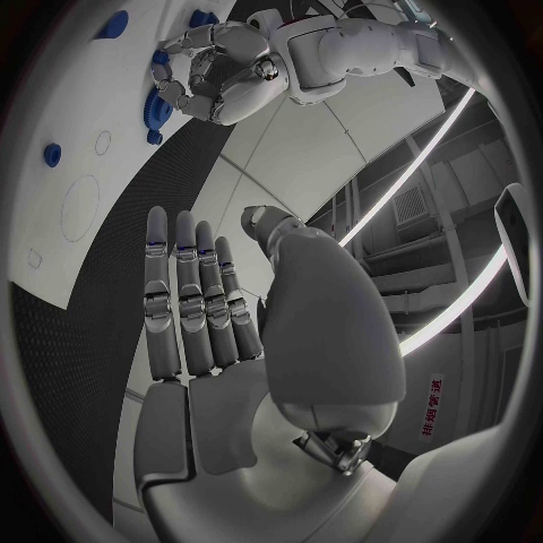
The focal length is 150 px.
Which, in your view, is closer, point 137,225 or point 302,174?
point 137,225

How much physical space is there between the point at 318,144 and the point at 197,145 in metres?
1.117

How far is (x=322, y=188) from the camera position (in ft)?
4.533

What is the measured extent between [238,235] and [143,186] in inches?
47.04

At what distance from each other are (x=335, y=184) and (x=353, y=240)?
1545mm

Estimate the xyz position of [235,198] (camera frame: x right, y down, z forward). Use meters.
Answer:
(-0.275, -0.519, 1.277)

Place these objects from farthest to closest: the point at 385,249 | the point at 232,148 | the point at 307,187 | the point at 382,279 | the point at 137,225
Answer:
1. the point at 385,249
2. the point at 382,279
3. the point at 307,187
4. the point at 232,148
5. the point at 137,225

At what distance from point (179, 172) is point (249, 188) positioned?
3.076 feet

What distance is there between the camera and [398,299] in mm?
1720

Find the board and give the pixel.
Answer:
(68, 148)

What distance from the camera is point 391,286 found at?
1818mm

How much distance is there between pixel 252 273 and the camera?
5.222 feet

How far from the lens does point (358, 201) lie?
2494 mm

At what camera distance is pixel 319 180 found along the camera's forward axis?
4.362ft

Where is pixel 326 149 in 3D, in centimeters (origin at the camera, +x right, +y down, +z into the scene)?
(53.7, -87.6, 113.8)

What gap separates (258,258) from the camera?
154.3 centimetres

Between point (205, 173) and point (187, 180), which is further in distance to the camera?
point (205, 173)

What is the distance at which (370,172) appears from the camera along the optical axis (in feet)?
8.737
